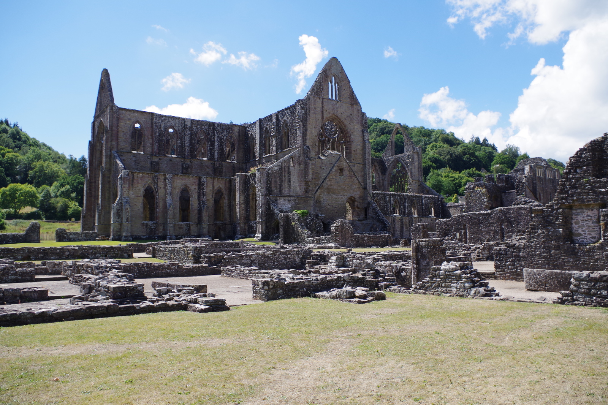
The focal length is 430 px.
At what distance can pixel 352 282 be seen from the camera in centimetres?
1334

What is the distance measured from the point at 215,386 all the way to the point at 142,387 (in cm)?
79

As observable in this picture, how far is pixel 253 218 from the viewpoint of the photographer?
40812 mm

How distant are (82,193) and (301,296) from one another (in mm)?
71904

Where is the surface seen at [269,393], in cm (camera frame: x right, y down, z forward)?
(-37, 205, 466)

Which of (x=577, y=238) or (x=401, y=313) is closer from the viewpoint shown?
(x=401, y=313)

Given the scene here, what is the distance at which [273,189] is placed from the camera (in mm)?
38750

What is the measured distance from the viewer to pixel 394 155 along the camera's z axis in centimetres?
6312

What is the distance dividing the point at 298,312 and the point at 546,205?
10200 mm

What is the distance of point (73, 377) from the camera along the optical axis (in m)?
5.07

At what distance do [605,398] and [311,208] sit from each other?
35938 millimetres

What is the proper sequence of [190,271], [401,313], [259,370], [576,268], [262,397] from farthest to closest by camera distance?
[190,271] → [576,268] → [401,313] → [259,370] → [262,397]

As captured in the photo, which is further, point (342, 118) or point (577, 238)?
point (342, 118)

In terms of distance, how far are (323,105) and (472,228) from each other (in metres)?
24.1

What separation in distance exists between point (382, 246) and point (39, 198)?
59107mm

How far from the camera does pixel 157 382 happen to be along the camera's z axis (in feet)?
16.2

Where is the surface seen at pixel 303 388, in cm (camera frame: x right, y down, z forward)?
(0, 207, 481)

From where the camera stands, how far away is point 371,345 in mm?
6453

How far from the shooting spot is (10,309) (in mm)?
8469

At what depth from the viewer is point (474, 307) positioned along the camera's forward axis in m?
9.61

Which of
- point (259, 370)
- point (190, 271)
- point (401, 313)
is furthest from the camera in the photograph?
point (190, 271)

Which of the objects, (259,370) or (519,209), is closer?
(259,370)

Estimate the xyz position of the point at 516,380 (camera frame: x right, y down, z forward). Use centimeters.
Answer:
(243, 204, 495)
